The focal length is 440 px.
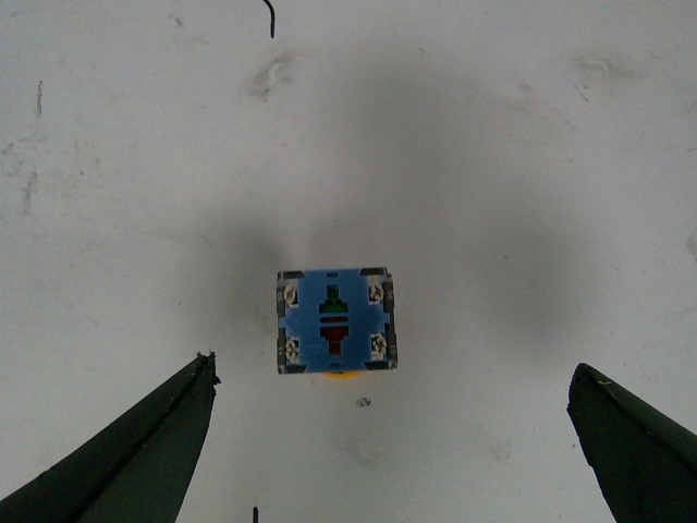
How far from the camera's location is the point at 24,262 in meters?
0.20

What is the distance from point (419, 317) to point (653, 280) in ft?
0.36

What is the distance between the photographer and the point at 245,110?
217 millimetres

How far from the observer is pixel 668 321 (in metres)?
0.20

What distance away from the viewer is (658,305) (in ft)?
0.65

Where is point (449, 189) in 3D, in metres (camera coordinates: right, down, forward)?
(0.048, -0.038, 0.209)

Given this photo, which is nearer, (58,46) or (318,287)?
(318,287)

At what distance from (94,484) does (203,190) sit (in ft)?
0.54

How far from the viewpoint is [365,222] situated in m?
0.20

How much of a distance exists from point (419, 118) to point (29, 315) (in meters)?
0.20

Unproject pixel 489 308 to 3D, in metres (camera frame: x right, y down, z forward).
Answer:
(0.064, 0.019, 0.197)

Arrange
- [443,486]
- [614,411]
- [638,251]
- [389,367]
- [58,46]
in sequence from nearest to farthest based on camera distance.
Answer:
[614,411]
[389,367]
[443,486]
[638,251]
[58,46]

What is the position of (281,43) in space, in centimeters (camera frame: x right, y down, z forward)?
(-3.5, -11.7, 22.6)

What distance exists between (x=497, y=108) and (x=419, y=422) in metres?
0.16

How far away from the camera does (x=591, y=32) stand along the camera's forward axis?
229mm

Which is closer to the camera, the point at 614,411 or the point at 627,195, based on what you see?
the point at 614,411

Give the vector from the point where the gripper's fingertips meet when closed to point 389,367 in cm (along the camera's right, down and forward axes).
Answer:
(0.3, 0.7, 2.4)

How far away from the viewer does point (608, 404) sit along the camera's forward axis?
0.283 feet

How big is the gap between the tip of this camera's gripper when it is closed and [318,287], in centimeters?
3.6

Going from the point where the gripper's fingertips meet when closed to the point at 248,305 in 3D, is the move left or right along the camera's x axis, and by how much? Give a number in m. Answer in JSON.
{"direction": "left", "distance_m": 0.054}

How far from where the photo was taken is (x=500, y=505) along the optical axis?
179 mm

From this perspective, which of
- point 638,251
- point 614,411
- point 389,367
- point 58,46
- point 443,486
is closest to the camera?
point 614,411

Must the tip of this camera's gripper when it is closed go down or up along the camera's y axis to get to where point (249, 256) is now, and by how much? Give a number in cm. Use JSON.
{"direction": "up", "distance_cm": 2.6}

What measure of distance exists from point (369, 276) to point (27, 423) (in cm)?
16.7

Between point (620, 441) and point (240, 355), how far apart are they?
0.15 m

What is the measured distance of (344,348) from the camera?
4.91 inches

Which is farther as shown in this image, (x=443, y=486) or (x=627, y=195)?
(x=627, y=195)
